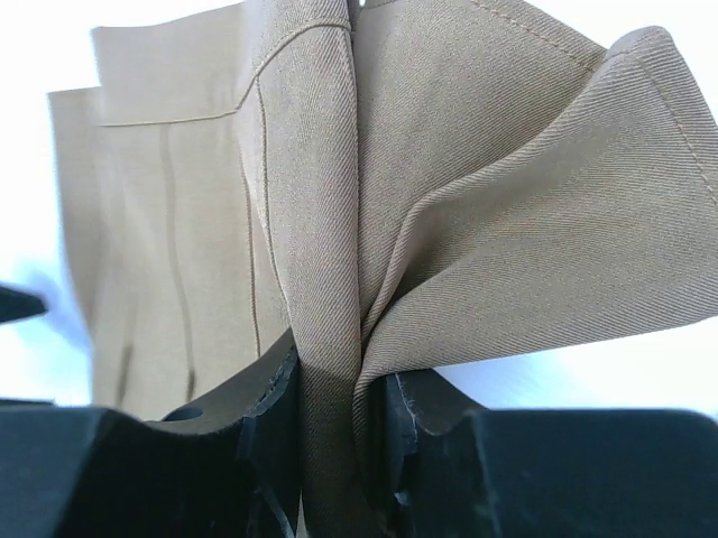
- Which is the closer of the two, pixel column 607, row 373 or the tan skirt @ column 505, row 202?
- The tan skirt @ column 505, row 202.
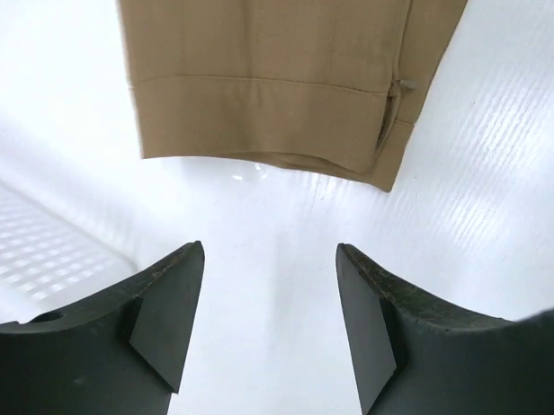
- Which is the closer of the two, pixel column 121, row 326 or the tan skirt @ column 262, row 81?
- Pixel column 121, row 326.
